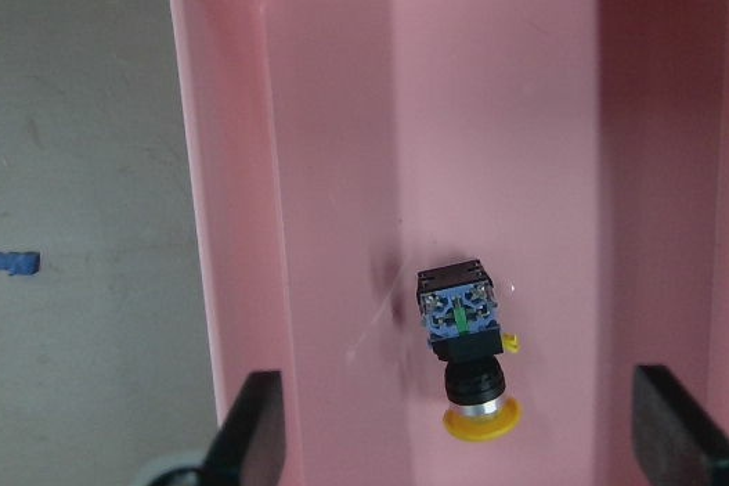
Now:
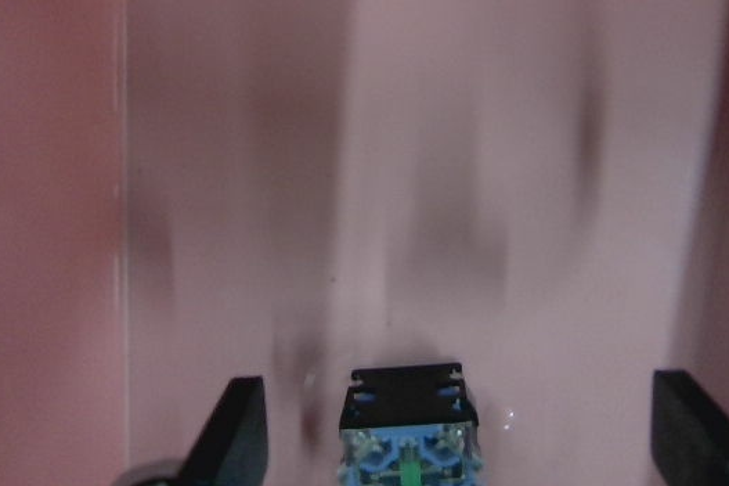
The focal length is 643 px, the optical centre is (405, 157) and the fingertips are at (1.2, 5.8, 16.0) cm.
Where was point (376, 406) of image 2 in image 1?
[436, 282]
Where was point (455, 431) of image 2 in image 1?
[480, 287]
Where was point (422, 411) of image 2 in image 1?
[461, 280]
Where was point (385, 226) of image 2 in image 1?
[426, 187]
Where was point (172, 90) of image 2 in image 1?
[299, 126]
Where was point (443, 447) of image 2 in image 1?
[475, 298]
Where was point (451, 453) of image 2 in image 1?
[480, 300]
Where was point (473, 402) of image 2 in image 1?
[488, 275]
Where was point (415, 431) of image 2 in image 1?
[459, 290]
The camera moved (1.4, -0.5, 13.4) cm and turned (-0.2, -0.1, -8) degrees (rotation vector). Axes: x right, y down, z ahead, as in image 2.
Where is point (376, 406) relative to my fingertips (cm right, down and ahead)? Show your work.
Match in image 1: (436, 282)
Lens distortion: small
Corrected for the turn = (436, 282) rotated by (0.2, 0.1, 8) degrees = (420, 283)
Disparity in y = 283 - 406 = -123 px
Pixels from centre = 283 - 157 = 126 px
Depth = (focal length * move down - pixels from centre * move ahead) / disparity = (643 * (-0.5) - 126 * 13.4) / (-123) = (-321.5 - 1688.4) / (-123) = -2009.9 / (-123) = 16.3 cm
Right of the camera = (x - centre x) * depth / focal length = (376 - 405) * 16.3 / 643 = -0.7 cm
Down from the camera = (y - centre y) * depth / focal length = (406 - 157) * 16.3 / 643 = 6.3 cm
From the fingertips = (right, down, depth) - fingertips = (-0.7, 6.3, 16.3) - (1.2, 5.8, 16.0) = (-1.9, 0.5, 0.3) cm
Would the fingertips close on that exact spot? yes
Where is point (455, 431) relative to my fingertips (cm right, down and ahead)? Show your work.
Match in image 1: (480, 287)
Lens distortion: small
Corrected for the turn = (480, 287) rotated by (0.2, 0.1, 8) degrees = (462, 294)
Disparity in y = 294 - 431 = -137 px
Pixels from centre = 294 - 157 = 137 px
Depth = (focal length * move down - pixels from centre * move ahead) / disparity = (643 * (-0.5) - 137 * 13.4) / (-137) = (-321.5 - 1835.8) / (-137) = -2157.3 / (-137) = 15.7 cm
Right of the camera = (x - centre x) * depth / focal length = (455 - 405) * 15.7 / 643 = 1.2 cm
Down from the camera = (y - centre y) * depth / focal length = (431 - 157) * 15.7 / 643 = 6.7 cm
From the fingertips = (right, down, depth) - fingertips = (1.2, 6.7, 15.7) - (1.2, 5.8, 16.0) = (0.0, 0.9, -0.3) cm
Would the fingertips close on that exact spot? yes
